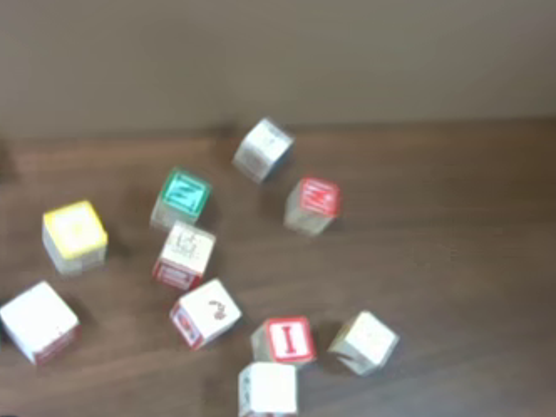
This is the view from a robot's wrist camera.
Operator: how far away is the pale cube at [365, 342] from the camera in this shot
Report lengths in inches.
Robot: 15.5
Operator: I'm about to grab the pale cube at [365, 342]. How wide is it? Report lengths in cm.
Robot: 3.9
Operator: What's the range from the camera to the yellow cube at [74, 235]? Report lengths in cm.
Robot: 34.4
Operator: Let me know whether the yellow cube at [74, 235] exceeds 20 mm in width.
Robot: Yes.
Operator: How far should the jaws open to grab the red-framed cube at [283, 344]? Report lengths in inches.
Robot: 1.6
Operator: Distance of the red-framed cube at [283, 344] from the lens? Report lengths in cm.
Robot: 36.7
